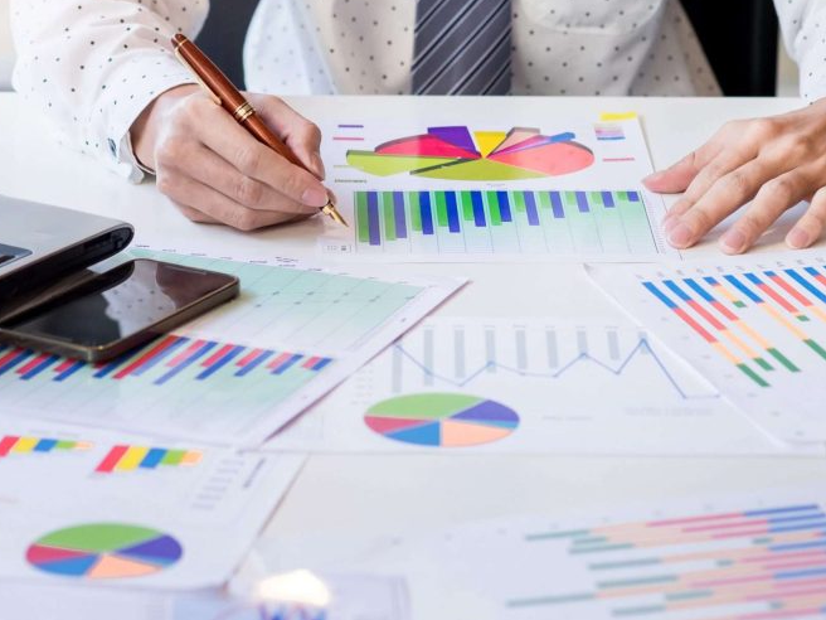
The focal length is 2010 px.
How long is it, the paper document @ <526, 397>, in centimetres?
It's 27 cm long.
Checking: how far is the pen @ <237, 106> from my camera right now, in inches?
Maybe 48 in.
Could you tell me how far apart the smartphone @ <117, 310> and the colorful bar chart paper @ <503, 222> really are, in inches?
They're about 10 in apart.
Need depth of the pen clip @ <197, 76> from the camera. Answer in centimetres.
Maybe 125 cm.
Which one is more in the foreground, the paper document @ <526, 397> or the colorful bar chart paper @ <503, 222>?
Pretty sure it's the paper document.
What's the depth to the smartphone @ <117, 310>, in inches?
It's 42 in away.
